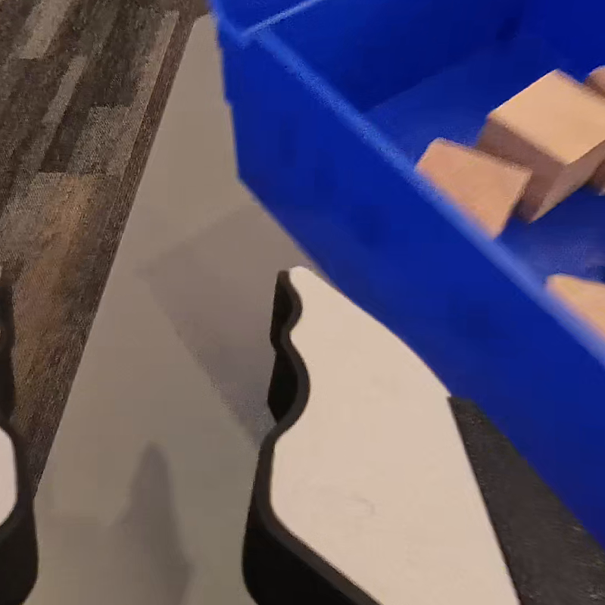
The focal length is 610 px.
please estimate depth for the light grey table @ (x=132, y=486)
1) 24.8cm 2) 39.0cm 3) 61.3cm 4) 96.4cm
2) 39.0cm
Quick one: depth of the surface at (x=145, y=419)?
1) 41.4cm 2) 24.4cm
1) 41.4cm
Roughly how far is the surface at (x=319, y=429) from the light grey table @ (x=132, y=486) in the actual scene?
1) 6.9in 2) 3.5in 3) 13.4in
3) 13.4in
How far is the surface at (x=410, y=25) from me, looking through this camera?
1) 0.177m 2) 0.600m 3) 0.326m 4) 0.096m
3) 0.326m
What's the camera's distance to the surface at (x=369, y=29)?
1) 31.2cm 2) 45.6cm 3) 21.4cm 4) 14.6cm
1) 31.2cm
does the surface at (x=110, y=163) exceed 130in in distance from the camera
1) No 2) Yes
1) No
